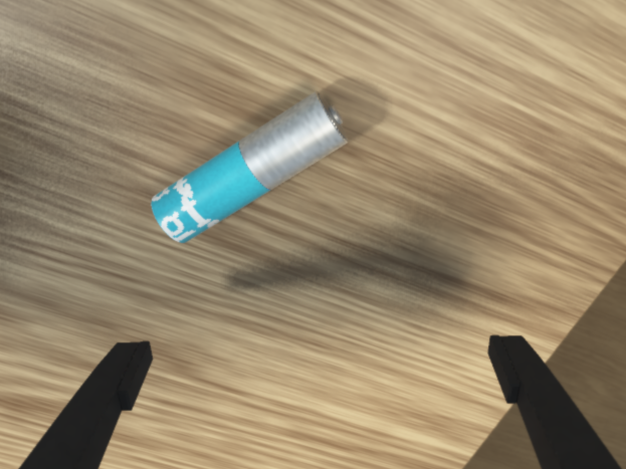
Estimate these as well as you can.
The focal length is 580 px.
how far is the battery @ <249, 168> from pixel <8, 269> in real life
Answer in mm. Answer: About 80 millimetres, straight-line.
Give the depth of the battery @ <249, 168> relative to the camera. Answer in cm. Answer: Depth: 13.7 centimetres.
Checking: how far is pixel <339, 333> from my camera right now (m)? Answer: Its depth is about 0.177 metres.
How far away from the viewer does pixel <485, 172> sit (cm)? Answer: That's 15.3 centimetres.
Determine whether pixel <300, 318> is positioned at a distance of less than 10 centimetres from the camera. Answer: No.
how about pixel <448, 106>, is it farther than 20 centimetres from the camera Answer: No.
